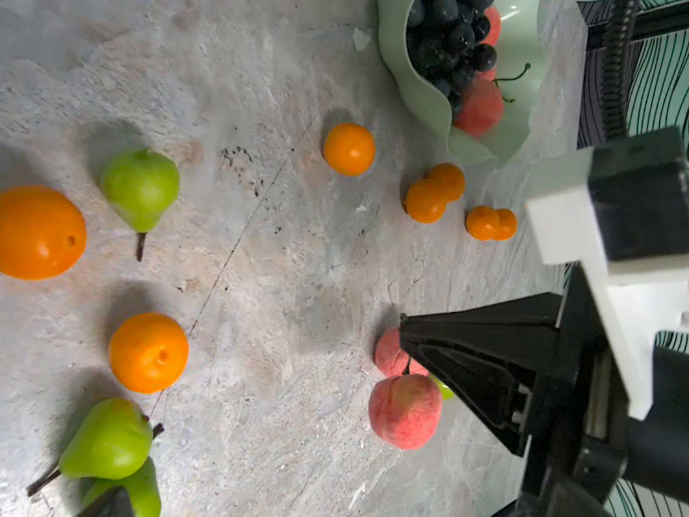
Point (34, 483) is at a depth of 0.18 m.
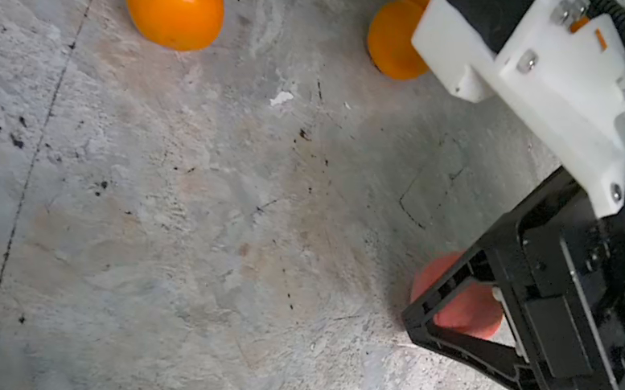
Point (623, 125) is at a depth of 0.17 m.
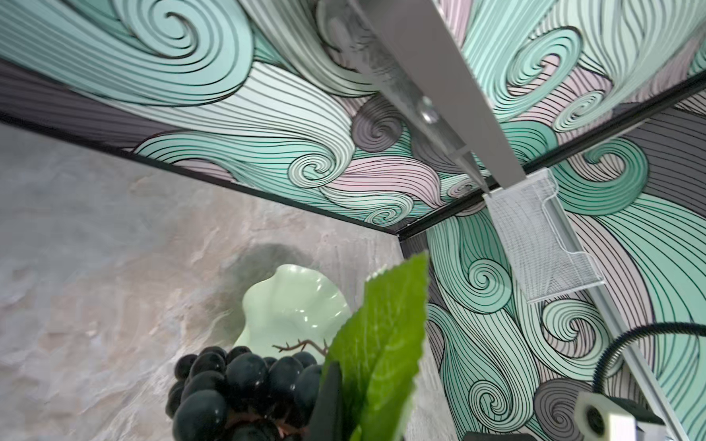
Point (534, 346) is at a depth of 0.68 m.
